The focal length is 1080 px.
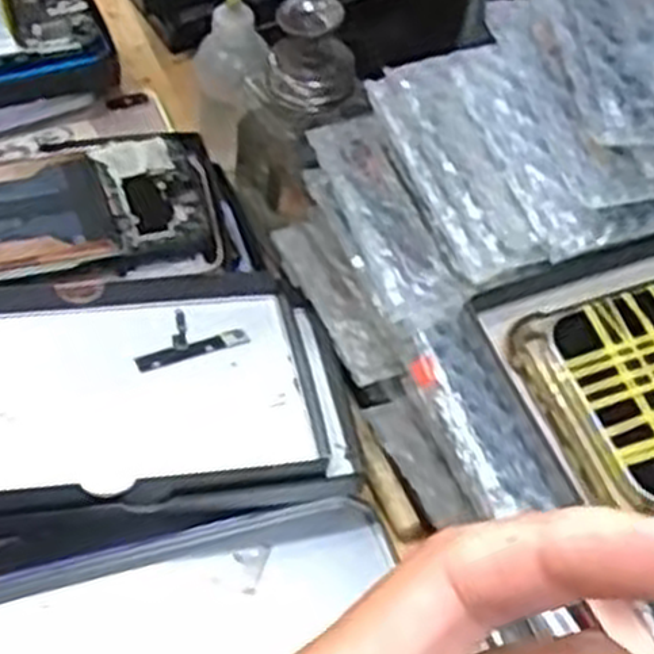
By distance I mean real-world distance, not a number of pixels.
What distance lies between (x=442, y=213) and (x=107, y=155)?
7.46 inches

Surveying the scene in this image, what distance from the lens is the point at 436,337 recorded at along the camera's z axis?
1.236 feet

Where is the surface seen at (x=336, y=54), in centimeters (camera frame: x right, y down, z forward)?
(0.3, -11.7, 47.8)

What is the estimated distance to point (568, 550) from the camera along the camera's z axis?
19.1 cm

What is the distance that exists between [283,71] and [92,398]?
0.540ft

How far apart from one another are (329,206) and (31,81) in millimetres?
199

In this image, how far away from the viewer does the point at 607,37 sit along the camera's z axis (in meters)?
0.363

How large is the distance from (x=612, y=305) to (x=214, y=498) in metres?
0.159

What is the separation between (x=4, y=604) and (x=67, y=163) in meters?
0.208

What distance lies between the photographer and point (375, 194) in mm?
423

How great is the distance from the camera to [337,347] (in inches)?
18.08

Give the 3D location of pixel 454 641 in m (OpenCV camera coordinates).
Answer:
(0.024, 0.059, 0.203)

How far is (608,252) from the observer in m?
0.379

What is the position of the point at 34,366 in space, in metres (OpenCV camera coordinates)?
(-0.120, 0.016, 0.433)

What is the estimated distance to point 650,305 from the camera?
0.370m

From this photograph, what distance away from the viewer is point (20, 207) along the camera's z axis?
47.9cm

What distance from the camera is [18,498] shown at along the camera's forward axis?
1.255 ft

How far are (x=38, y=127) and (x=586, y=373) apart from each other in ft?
1.106
